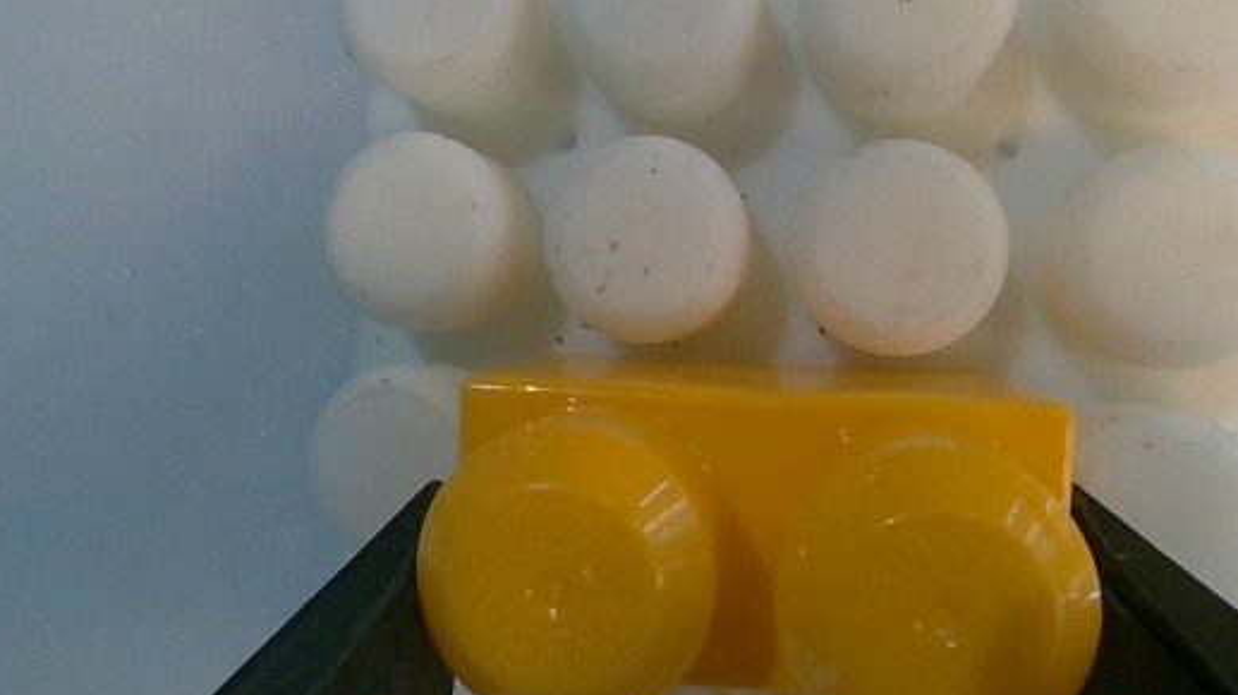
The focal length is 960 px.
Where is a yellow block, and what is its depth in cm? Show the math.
Pixel: (851, 540)
Edge pixels: (423, 544), (1093, 574)
Apparent span = sqrt((1093 - 423)^2 + (574 - 544)^2) = 671 px
Real span: about 5.4 cm
Depth = focal length * real span / apparent span = 960 * 5.4 / 671 = 7.7 cm
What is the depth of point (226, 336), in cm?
16.0
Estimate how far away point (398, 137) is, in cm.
12.1
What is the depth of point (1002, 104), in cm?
11.6
